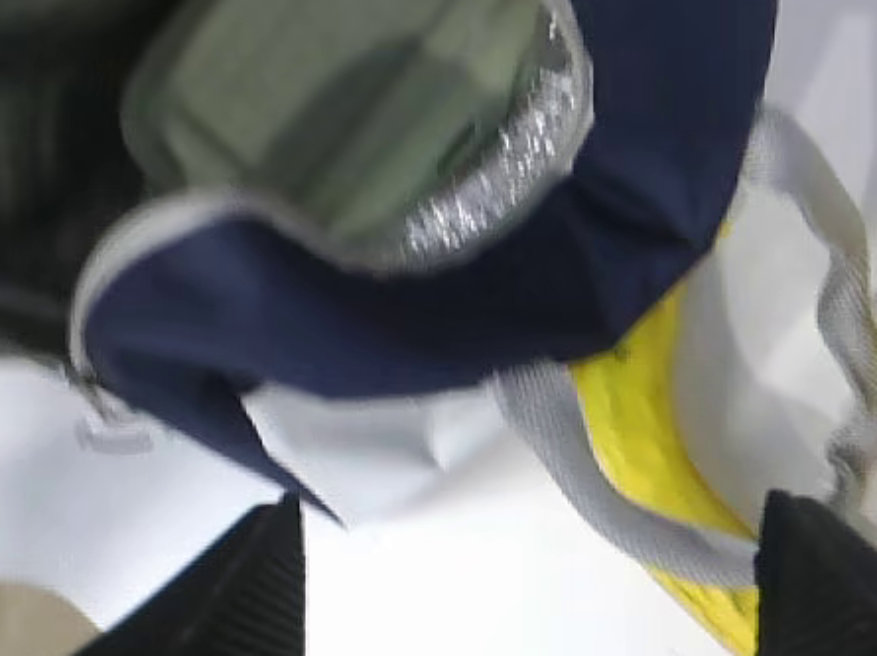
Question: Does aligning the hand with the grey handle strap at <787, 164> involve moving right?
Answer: Yep.

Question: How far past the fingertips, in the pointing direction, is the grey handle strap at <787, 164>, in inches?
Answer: 8.1

